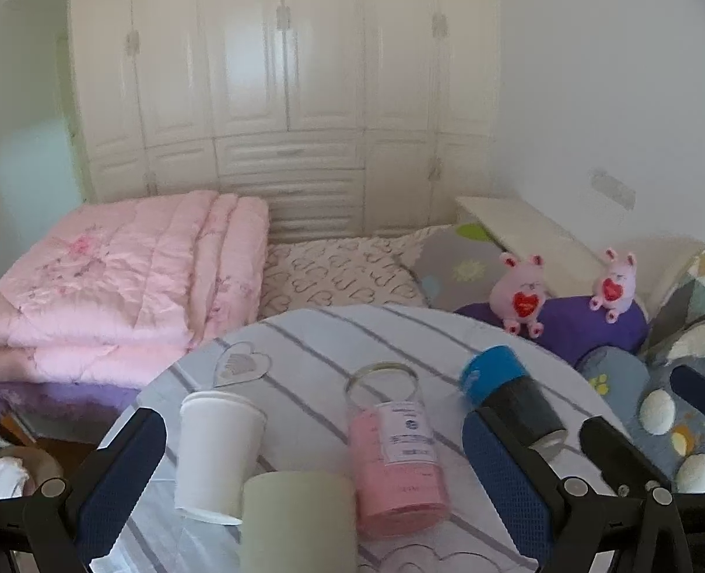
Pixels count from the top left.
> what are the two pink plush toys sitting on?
something purple, like a cushion
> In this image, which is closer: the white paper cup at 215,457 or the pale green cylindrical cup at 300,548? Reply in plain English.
It looks like the pale green cylindrical cup is nearer.
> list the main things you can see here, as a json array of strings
["white paper cup", "pale green cylinder", "clear container with pink contents", "blue and black cylinder", "round table with striped cloth", "pink quilt", "bed", "white wardrobe", "two pink plush toys", "cushions", "black gripper"]
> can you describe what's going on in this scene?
a gripper is reaching over a round table in a bedroom, where a few cups and cylindrical containers stand on a striped cloth. behind the table there's a bed with bedding piled on it, some soft toys and cushions, and a big wardrobe along the back wall.
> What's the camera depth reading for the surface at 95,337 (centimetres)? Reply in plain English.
About 65.3 centimeters.
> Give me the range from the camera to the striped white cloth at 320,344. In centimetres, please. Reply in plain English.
Depth: 39.8 centimeters.
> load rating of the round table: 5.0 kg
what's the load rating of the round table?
the round table is rated for 5.0 kg.
